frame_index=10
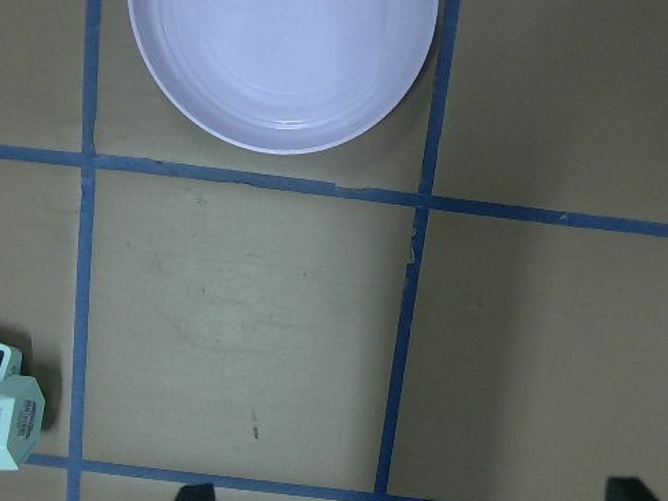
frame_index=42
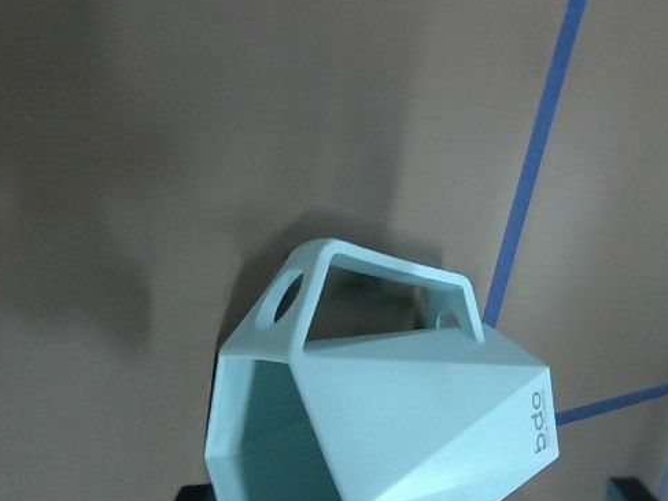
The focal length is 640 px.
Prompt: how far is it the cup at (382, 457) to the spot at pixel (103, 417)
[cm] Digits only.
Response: 8.8

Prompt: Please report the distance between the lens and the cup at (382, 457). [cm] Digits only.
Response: 16.9

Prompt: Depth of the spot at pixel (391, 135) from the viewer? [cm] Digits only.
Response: 21.8

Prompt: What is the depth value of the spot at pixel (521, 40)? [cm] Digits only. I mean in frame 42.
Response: 23.4

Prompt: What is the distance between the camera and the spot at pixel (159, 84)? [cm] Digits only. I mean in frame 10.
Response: 42.6

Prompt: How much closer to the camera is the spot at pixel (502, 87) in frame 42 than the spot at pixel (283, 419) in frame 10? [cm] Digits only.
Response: 25.6

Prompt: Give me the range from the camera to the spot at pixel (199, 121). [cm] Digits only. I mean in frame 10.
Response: 43.1

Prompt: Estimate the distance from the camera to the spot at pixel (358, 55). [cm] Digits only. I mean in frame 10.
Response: 43.7

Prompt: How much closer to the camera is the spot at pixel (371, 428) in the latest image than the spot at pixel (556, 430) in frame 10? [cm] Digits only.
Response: 31.3

